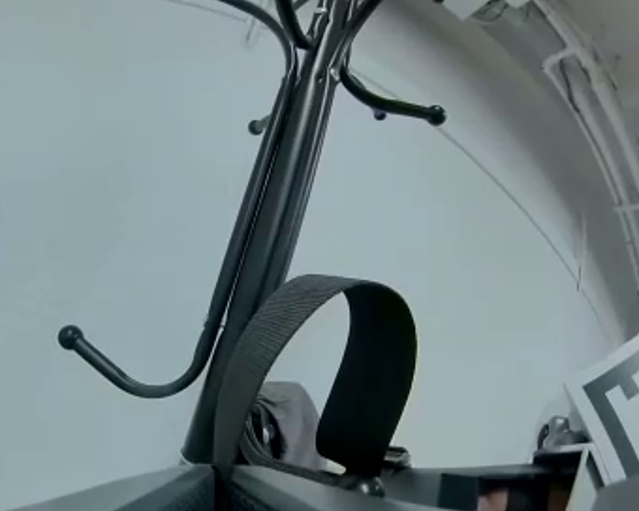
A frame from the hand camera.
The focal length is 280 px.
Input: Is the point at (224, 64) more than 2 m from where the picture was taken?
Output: no
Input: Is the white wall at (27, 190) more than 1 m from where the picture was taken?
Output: no
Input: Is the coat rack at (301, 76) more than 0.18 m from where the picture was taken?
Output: yes
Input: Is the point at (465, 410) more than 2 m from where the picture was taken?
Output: no
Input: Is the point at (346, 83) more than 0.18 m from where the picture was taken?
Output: yes
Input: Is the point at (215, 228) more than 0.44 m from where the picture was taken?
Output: yes
